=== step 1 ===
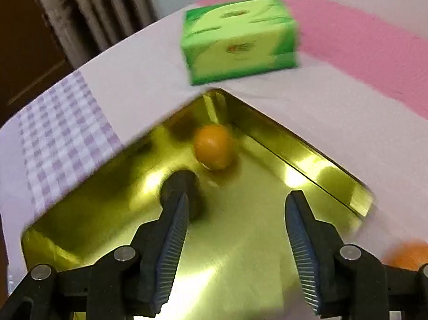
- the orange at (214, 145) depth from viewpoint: 24.5 centimeters
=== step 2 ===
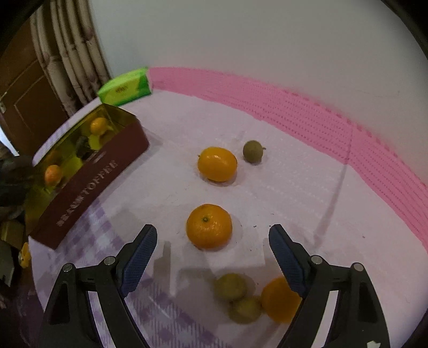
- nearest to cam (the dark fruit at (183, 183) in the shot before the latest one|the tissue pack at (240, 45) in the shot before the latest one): The dark fruit
